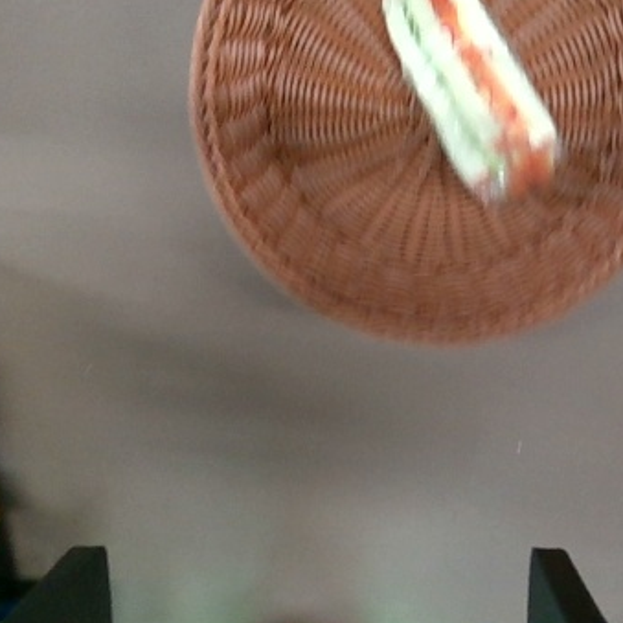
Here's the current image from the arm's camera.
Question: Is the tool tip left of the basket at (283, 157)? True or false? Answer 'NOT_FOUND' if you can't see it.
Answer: False

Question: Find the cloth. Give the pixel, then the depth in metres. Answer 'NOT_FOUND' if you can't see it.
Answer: NOT_FOUND

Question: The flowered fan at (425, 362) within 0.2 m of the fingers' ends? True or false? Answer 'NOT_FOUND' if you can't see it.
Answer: NOT_FOUND

